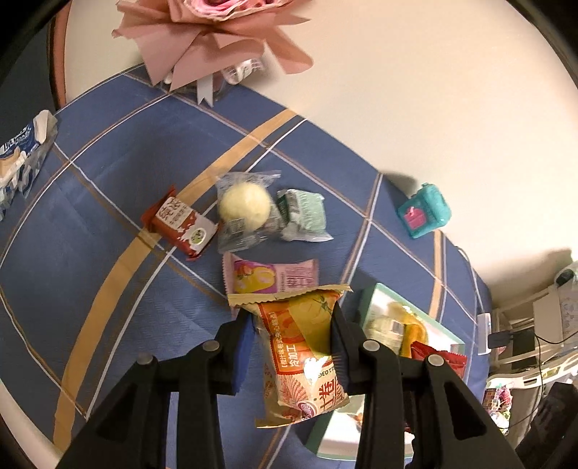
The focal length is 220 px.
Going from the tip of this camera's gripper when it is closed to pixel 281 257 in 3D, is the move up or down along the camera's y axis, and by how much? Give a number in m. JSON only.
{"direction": "up", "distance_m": 0.024}

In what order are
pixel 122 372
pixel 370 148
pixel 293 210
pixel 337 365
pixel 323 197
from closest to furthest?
pixel 337 365 < pixel 122 372 < pixel 293 210 < pixel 323 197 < pixel 370 148

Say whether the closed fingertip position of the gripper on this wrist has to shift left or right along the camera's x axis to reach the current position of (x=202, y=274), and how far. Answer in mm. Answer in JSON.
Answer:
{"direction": "left", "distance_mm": 89}

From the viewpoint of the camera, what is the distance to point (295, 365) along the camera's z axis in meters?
0.095

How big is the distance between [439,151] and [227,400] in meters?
0.523

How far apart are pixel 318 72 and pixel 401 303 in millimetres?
426

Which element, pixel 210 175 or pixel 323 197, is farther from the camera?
pixel 323 197

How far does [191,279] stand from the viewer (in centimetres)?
21.1

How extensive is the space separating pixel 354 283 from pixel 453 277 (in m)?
0.323

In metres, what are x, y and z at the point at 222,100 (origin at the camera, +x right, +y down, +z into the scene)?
(-0.123, -0.279, 0.337)

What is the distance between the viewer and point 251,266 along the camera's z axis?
0.678 feet

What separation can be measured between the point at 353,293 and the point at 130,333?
0.269m

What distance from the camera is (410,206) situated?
14.36 inches

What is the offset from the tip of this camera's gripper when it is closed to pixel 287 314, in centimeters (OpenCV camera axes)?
(0.0, -0.3, -2.7)

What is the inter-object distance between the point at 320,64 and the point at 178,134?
28.5 cm

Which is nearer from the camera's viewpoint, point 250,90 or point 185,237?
point 185,237

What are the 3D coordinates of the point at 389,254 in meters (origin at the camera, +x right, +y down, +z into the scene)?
(0.166, 0.011, 0.338)

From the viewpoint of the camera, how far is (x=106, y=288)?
0.550 feet

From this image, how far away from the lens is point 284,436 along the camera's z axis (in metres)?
0.177

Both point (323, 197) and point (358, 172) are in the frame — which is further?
point (358, 172)

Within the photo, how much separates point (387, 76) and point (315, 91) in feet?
0.473

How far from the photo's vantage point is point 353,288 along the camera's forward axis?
28.5 cm

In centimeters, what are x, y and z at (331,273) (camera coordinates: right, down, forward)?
(5.6, 3.3, 28.0)

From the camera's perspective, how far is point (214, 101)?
0.327m

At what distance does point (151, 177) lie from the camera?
0.231m

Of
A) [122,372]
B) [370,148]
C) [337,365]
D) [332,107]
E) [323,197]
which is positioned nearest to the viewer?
[337,365]

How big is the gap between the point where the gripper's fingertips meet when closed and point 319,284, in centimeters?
14.3
